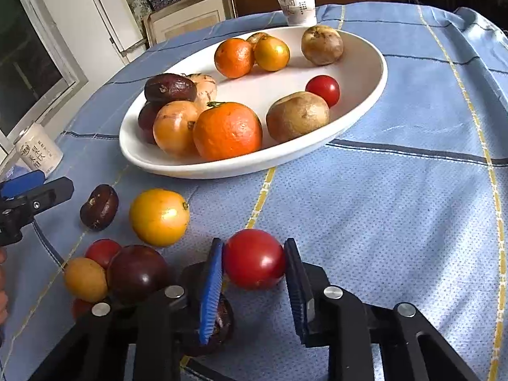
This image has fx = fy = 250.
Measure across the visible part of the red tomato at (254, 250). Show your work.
Physical span ≈ 2.9 cm
Opposite edges: (254, 229), (254, 289)
Apparent span = 289 - 229 = 60 px
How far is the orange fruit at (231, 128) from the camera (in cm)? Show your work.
Physical span ≈ 4.3 cm
Opposite edges: (193, 138), (260, 122)
Apparent span = √((260 - 193)² + (138 - 122)²) = 69 px
Depth = focal length × physical span / apparent span = 250 × 4.3 / 69 = 15.6 cm
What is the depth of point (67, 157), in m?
0.322
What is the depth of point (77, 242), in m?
0.186
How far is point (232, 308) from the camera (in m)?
0.119
